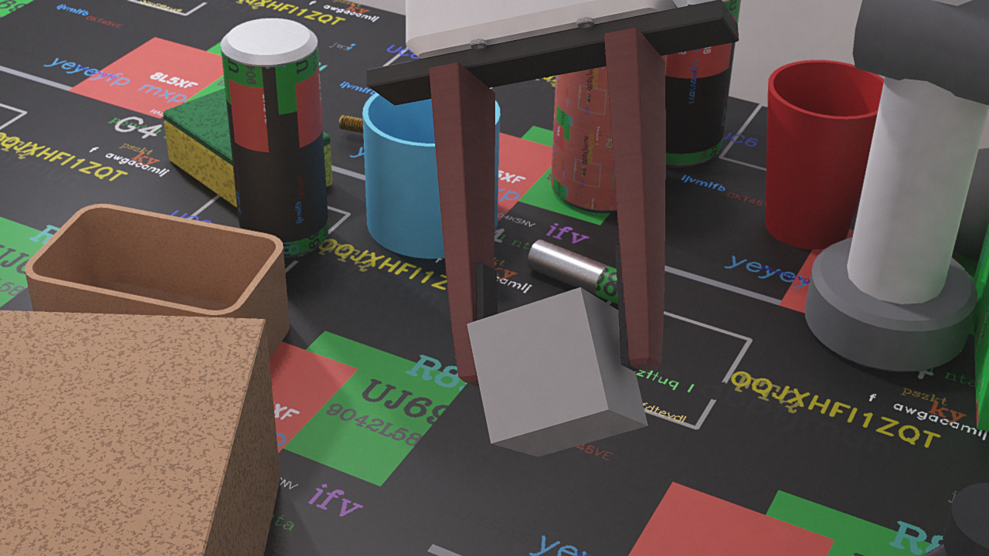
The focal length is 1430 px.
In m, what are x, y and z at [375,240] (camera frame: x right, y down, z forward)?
(-0.072, -0.023, 0.862)

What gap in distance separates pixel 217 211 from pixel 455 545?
31.8 cm

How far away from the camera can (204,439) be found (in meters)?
0.571

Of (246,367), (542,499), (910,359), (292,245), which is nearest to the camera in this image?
(246,367)

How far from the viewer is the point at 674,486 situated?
69.5cm

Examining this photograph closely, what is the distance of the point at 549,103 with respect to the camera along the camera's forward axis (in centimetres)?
100.6

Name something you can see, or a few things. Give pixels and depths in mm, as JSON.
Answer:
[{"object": "cube", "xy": [555, 374], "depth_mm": 388}, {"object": "cup", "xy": [817, 149], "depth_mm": 815}]

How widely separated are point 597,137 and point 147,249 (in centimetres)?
27.1

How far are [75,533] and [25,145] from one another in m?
0.481

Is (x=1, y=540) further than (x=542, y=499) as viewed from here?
No

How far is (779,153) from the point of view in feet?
2.737

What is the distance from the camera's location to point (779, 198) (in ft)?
2.796

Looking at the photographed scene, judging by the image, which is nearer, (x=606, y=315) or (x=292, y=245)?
(x=606, y=315)

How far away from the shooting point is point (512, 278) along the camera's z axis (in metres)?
0.834

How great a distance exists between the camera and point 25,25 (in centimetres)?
109.1

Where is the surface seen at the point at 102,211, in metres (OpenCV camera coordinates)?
(-0.217, -0.037, 0.790)

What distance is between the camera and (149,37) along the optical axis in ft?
3.536

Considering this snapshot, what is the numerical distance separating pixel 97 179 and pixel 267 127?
18.0cm
